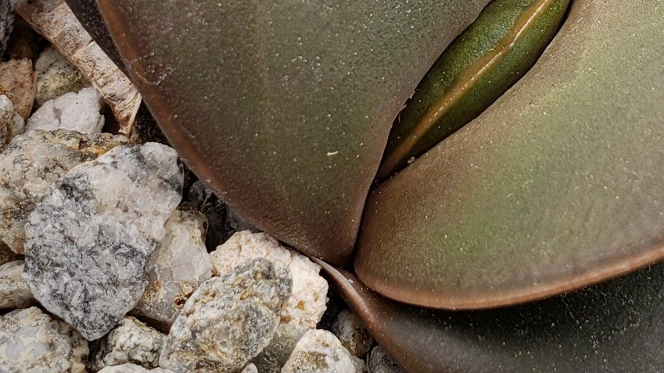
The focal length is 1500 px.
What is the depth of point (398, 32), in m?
0.079
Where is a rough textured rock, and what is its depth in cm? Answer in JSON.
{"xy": [101, 234], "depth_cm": 8.3}
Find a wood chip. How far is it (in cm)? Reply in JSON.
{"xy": [81, 51], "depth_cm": 9.2}
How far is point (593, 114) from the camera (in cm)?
7.8
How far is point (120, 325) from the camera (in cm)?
8.3
